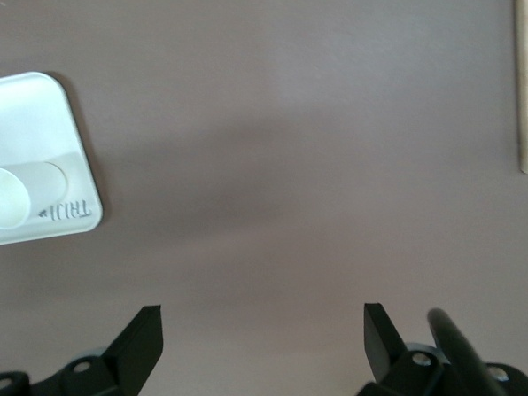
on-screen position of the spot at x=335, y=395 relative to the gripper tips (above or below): below
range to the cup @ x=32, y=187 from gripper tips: 0.392 m
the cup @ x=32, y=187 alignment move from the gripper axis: left: 0.295 m, up: 0.027 m
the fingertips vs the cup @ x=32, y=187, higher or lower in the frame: lower
